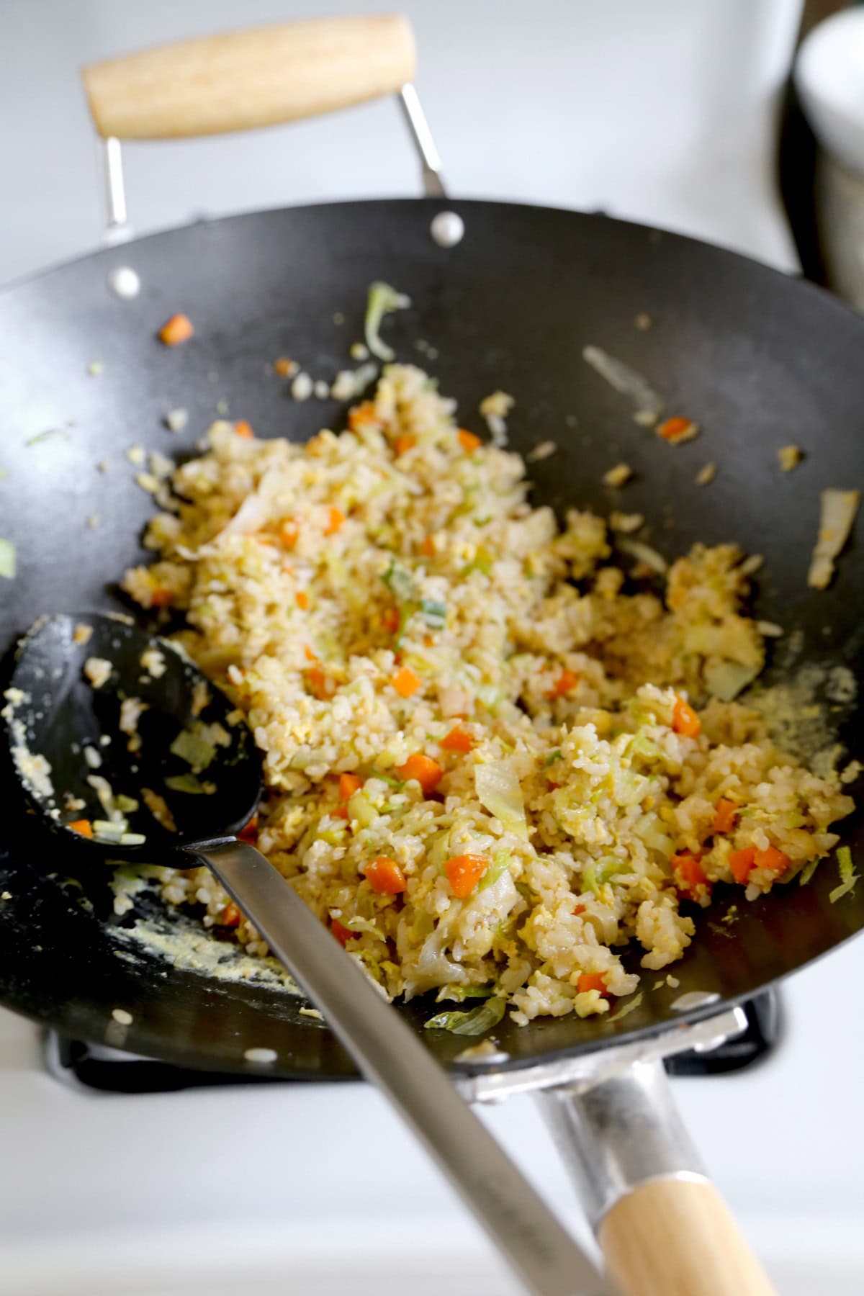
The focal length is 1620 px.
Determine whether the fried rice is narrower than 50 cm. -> yes
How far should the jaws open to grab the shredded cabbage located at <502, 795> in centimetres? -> 1.4 cm
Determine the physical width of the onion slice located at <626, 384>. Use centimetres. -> 1.0 cm
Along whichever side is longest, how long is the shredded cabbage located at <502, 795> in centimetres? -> 2.9 cm
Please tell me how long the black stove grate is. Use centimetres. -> 24.1 cm
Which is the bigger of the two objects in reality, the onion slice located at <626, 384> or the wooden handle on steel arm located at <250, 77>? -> the wooden handle on steel arm
